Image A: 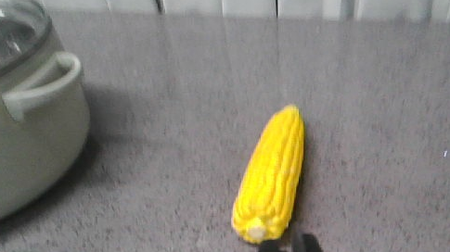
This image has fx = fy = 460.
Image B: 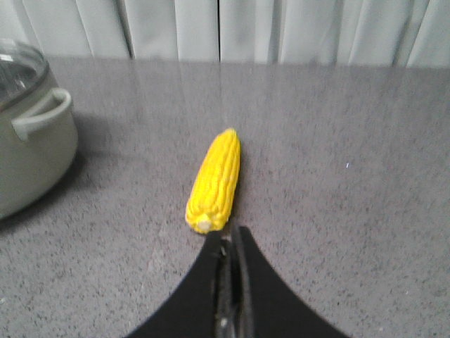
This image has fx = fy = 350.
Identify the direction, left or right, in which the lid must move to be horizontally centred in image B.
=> right
